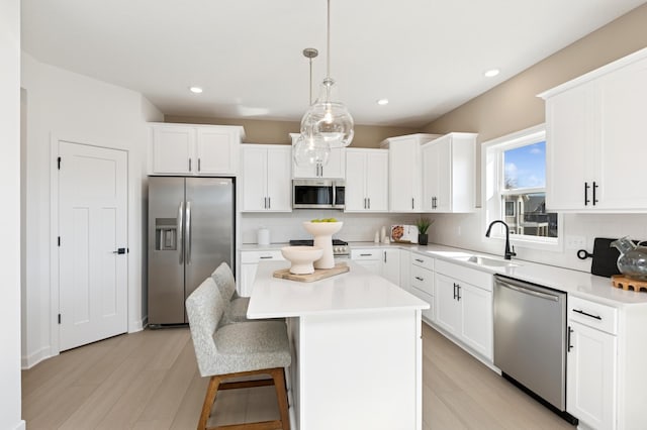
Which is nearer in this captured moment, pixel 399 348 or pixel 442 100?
pixel 399 348

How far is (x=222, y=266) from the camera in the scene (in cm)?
270

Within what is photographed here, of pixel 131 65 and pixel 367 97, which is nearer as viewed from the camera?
pixel 131 65

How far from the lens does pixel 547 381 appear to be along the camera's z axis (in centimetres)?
218

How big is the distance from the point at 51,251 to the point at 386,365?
331 centimetres

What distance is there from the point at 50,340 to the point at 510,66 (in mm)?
5132

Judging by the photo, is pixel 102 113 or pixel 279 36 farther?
pixel 102 113

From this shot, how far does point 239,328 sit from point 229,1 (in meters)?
2.20

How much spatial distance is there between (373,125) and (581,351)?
159 inches

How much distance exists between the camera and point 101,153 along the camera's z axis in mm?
3482

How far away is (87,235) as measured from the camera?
3.37m

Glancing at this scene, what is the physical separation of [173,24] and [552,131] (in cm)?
299

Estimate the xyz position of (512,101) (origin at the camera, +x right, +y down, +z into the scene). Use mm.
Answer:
(1935, -1167, 3291)

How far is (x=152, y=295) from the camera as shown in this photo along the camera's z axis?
382 cm

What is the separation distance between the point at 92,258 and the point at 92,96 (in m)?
1.72

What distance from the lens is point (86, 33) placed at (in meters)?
2.54

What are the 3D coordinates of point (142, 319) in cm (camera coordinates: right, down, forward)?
(-218, 126, 385)

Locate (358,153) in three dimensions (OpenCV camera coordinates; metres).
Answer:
(0.51, -0.90, 4.73)

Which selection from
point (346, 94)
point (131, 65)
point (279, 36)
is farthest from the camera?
point (346, 94)

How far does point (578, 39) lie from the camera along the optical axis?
259cm

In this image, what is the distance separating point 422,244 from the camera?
4.70m

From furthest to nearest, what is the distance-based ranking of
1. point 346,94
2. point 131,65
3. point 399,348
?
1. point 346,94
2. point 131,65
3. point 399,348

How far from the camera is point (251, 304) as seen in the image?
161cm
